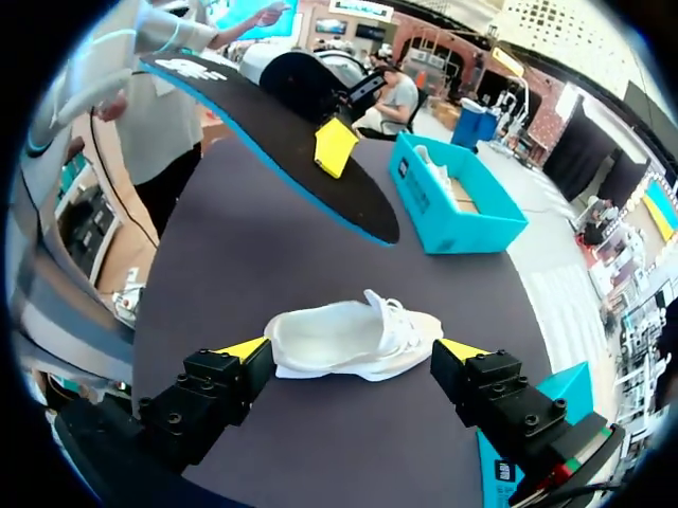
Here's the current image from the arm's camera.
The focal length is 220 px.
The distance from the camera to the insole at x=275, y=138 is 10 centimeters.
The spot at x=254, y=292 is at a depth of 38 centimeters.
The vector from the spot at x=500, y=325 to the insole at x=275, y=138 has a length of 56 centimeters.
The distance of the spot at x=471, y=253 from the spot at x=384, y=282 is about 29 centimeters.
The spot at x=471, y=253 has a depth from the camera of 55 centimeters.
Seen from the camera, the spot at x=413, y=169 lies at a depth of 54 centimeters.
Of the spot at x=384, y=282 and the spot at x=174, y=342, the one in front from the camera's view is the spot at x=174, y=342.
